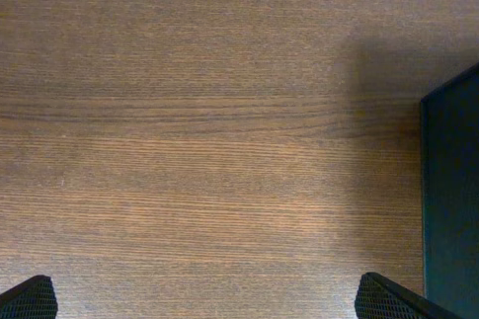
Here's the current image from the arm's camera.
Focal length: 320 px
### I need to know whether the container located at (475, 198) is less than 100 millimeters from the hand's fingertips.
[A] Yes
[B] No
B

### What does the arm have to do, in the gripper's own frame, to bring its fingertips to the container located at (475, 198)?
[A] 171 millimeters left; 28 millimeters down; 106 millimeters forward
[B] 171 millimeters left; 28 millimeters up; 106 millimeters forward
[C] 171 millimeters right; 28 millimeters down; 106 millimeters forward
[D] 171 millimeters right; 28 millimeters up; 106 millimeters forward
C

